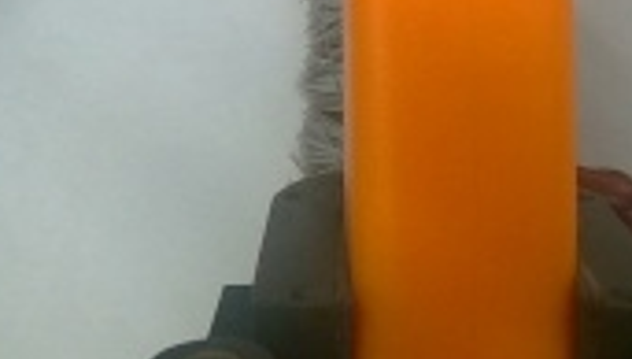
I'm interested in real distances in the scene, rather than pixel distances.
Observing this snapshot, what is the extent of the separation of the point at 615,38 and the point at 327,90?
4.6 cm

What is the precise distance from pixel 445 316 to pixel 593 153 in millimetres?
63

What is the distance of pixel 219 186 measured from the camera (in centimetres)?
15.4

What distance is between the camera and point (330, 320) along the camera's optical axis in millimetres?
69

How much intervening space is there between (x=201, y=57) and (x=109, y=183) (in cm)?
3.3

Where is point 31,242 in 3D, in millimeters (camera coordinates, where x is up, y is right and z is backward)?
(-14, -61, -176)

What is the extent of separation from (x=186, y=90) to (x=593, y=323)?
0.348 ft

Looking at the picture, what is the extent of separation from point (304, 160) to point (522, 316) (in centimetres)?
7.4

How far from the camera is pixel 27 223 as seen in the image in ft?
0.58

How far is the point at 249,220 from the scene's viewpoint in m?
0.15

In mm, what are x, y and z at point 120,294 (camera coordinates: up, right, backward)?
(-23, -39, -164)

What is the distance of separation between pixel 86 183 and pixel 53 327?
32 mm

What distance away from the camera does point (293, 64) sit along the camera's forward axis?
14.9 centimetres

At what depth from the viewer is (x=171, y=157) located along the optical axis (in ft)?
0.53

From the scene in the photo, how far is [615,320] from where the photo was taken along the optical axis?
0.07 meters

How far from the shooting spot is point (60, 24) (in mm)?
176

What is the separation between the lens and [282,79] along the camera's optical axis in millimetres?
150

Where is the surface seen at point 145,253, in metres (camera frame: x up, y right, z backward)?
(-0.015, -0.033, -0.162)
